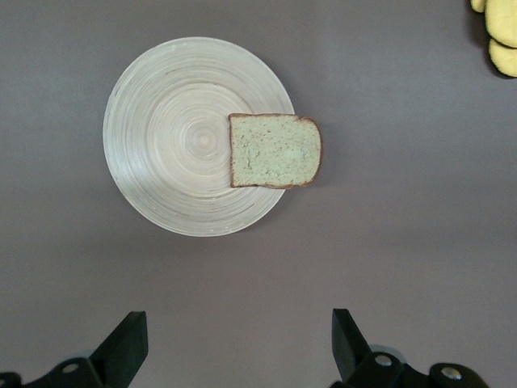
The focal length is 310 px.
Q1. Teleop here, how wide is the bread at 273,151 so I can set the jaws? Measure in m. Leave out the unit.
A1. 0.139

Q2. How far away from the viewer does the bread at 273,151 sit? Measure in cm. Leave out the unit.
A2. 47.2

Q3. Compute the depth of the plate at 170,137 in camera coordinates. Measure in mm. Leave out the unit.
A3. 510

